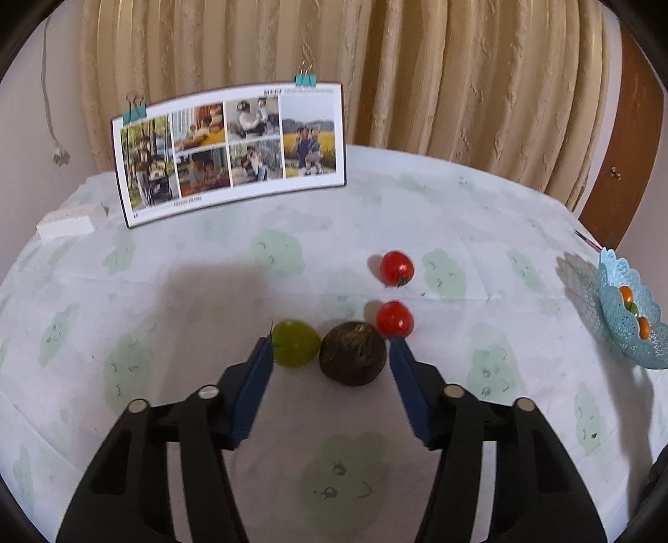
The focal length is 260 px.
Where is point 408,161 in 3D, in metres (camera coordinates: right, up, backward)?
(0.132, 0.195, -0.394)

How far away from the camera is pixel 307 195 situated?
0.31 m

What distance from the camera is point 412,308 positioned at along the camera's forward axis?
19.3cm

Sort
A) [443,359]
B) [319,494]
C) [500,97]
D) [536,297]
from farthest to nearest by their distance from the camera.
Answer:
[500,97], [536,297], [443,359], [319,494]

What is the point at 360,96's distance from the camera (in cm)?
63.3

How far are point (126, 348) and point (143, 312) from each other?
1.40 inches

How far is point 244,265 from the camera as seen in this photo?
0.701 ft

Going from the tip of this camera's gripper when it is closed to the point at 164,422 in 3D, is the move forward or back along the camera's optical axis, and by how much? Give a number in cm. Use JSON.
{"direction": "back", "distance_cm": 7.3}

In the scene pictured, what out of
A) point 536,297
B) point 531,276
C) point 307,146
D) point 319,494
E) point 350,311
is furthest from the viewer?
point 307,146

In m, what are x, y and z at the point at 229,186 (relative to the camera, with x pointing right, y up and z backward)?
(-0.121, 0.106, -0.277)

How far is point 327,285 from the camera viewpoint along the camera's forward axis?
0.20 metres

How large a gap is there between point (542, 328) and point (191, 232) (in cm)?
37.0

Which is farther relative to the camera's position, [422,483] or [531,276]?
[531,276]

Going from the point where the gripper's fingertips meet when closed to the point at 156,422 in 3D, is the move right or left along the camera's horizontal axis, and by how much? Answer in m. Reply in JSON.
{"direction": "left", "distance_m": 0.055}

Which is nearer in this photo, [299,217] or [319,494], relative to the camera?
[319,494]

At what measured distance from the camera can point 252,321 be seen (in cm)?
17.4

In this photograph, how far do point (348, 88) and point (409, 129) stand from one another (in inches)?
8.43

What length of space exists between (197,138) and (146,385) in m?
0.26

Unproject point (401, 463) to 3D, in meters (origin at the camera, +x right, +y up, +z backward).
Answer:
(0.039, -0.105, -0.111)

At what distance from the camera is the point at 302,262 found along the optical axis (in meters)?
0.22

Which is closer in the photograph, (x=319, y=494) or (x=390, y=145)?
(x=319, y=494)

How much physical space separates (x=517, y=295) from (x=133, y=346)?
34.2 centimetres

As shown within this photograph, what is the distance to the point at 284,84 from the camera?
0.24 m

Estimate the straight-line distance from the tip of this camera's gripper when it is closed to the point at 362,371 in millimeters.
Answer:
27

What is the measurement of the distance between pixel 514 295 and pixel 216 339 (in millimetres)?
267

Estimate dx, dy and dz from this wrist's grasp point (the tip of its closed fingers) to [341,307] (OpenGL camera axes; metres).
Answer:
(0.008, 0.011, -0.059)

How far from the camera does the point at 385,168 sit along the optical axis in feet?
1.25
